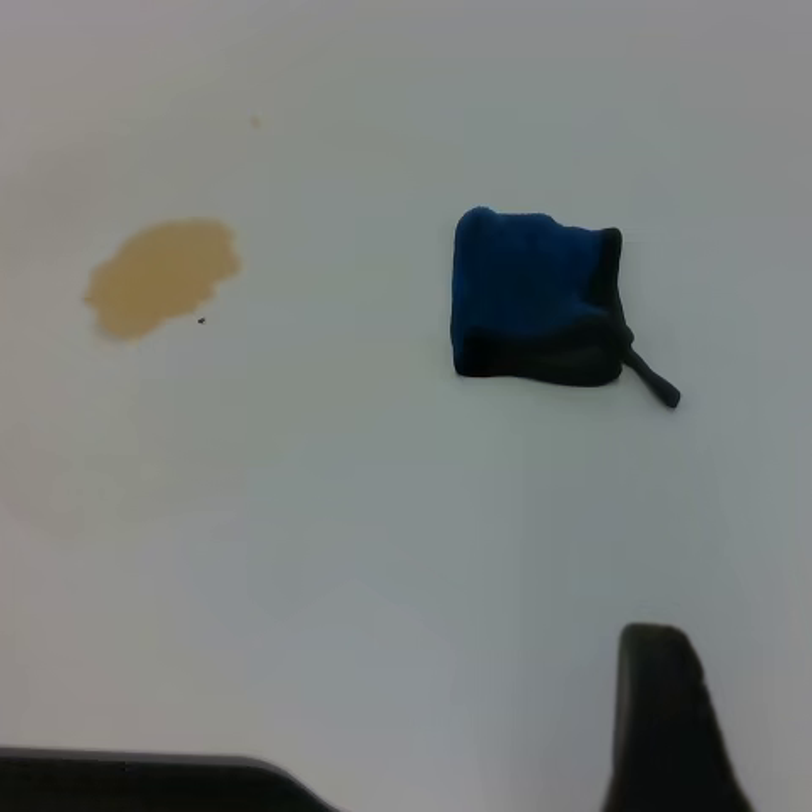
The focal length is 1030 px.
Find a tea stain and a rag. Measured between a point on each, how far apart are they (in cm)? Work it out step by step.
Tea stain: at (164, 276), depth: about 61.6 cm
Rag: at (532, 290), depth: about 58.3 cm
Gap in the image plane: about 21.7 cm
Depth gap = 61.6 - 58.3 = 3.3 cm
Straight-line distance = sqrt(gap in the image plane^2 + depth gap^2) = sqrt(21.7^2 + 3.3^2) = 21.9 cm
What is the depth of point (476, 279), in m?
0.588
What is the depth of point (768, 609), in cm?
49.3
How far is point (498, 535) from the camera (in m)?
0.518
